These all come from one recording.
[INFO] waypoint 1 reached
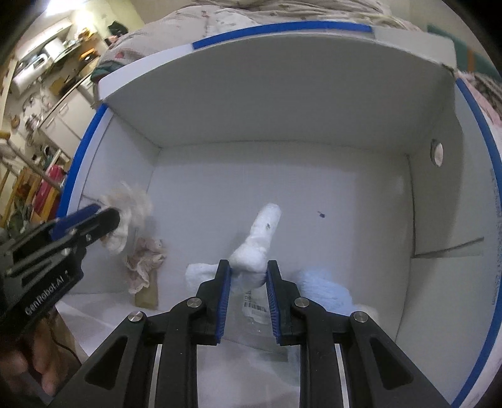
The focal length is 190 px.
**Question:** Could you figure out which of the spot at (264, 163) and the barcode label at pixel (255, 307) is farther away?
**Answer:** The spot at (264, 163).

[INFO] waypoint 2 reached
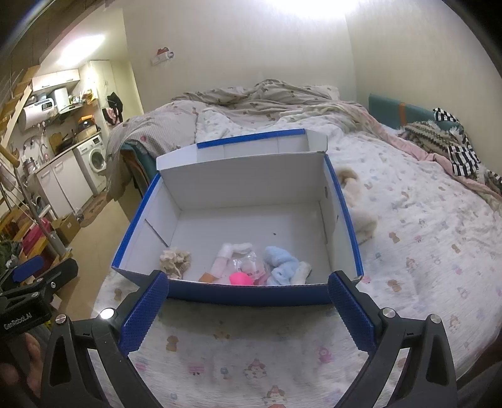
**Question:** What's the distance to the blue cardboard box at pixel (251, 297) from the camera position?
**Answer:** Around 22 centimetres.

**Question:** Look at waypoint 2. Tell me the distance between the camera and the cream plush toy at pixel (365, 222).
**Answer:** Around 31 centimetres.

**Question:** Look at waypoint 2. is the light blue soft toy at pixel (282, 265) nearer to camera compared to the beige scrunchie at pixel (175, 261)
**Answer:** Yes.

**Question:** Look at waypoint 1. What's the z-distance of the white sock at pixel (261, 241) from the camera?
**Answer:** Around 12 centimetres.

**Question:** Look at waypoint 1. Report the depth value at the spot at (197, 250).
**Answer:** Around 20 centimetres.

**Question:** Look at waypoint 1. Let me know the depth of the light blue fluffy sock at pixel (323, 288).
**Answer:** Around 11 centimetres.

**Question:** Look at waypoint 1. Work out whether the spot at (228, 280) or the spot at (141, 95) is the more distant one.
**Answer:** The spot at (141, 95).

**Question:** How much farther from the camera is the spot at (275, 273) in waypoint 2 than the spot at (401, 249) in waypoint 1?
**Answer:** 12 centimetres.

